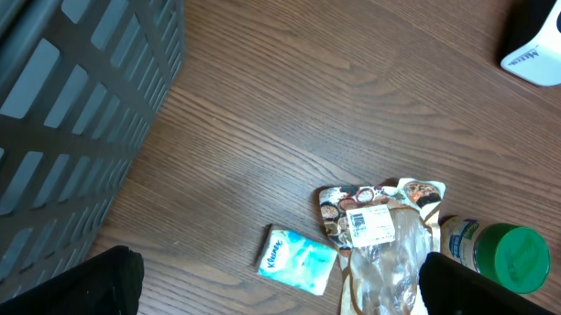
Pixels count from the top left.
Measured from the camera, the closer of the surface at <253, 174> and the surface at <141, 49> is the surface at <141, 49>.
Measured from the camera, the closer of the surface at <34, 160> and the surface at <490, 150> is the surface at <34, 160>.
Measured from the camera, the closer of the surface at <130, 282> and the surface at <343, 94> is the surface at <130, 282>.
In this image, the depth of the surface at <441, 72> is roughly 389mm.
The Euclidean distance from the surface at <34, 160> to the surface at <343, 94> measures 309mm.
